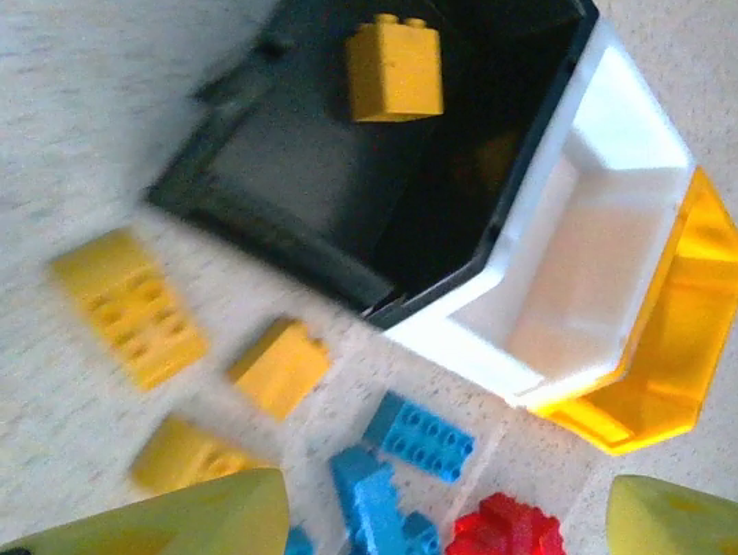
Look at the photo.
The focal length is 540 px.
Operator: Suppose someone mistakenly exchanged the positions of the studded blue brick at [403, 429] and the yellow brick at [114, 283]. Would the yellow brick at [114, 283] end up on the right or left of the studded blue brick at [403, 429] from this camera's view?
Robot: right
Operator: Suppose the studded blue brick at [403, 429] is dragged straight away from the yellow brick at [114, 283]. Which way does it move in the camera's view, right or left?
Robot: right
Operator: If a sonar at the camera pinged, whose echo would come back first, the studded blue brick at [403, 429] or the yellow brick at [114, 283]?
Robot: the yellow brick
